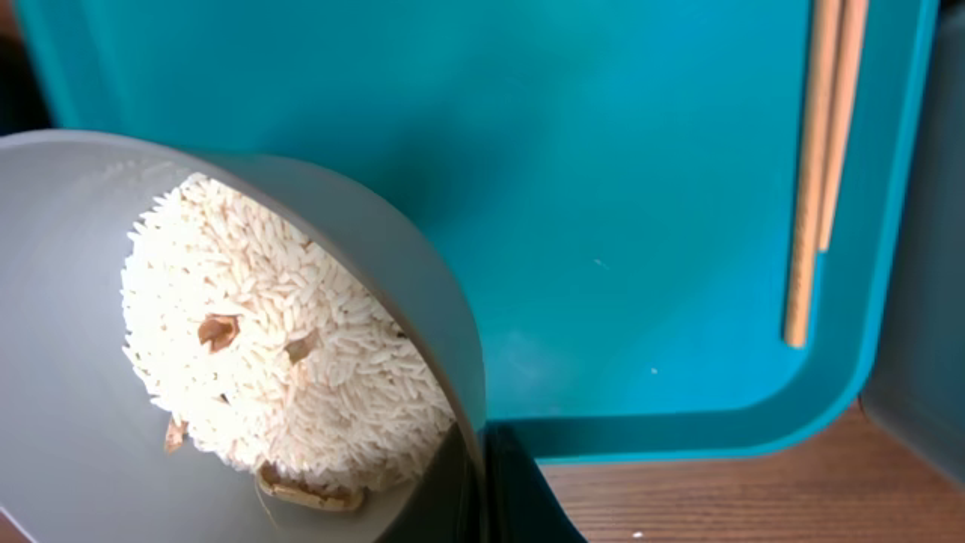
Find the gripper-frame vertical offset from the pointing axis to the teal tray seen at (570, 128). Up 4.0 cm.
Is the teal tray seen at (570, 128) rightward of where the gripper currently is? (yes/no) Yes.
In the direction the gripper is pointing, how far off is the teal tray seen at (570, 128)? 11.6 cm.
